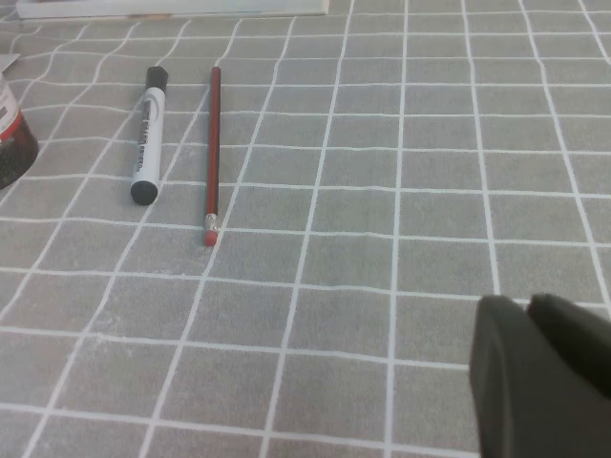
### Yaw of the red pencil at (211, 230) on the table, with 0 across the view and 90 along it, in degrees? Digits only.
85

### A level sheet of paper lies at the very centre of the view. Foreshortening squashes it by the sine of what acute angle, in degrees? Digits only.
43

